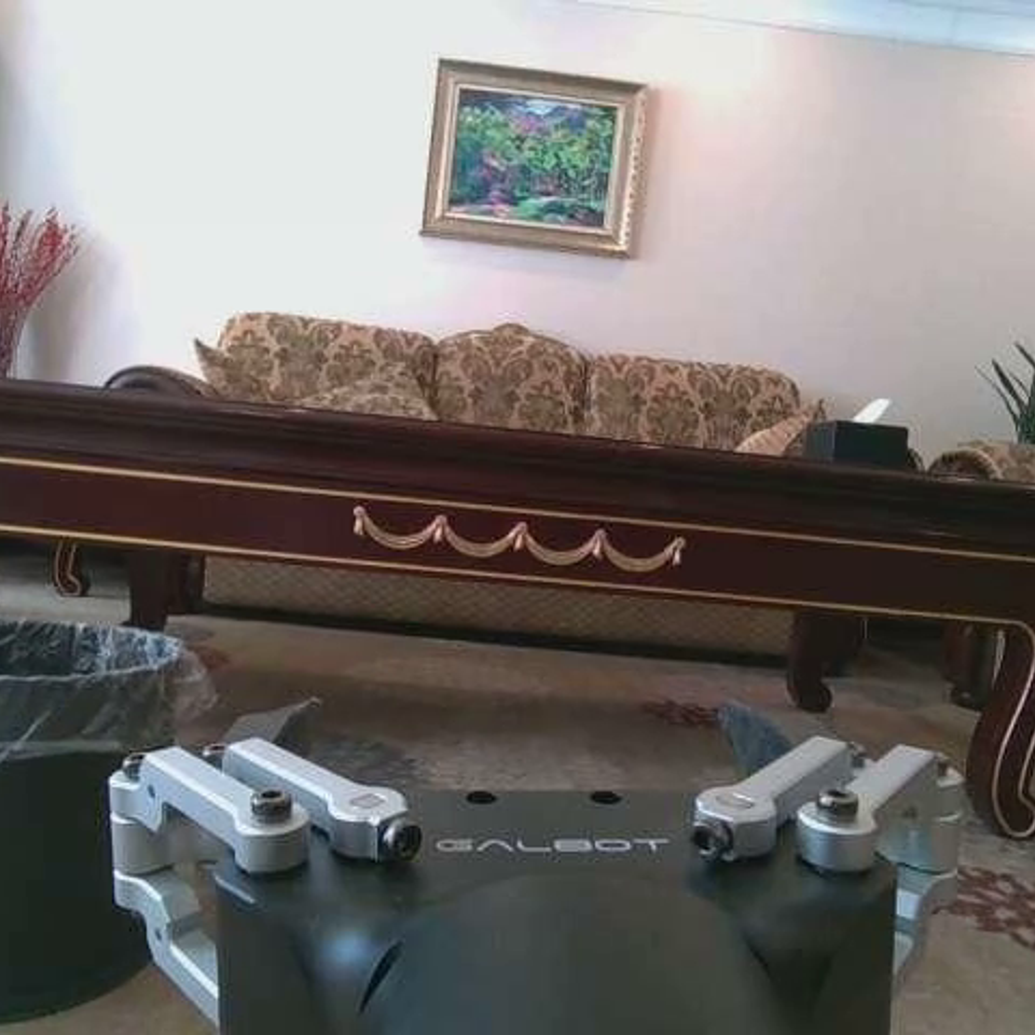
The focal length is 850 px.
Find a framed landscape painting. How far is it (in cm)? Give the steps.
Position in the image: (531, 149)
Endpoints: (431, 146), (641, 170)
Apparent size = √((641 - 431)² + (170 - 146)²) = 211 px
Physical size ≈ 79.2 cm
Distance = focal length · physical size / apparent size = 850 · 79.2 / 211 = 319.1 cm
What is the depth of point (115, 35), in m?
3.082
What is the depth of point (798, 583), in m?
1.169
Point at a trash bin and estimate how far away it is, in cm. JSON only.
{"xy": [1, 721], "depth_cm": 59.4}
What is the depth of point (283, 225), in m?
3.148
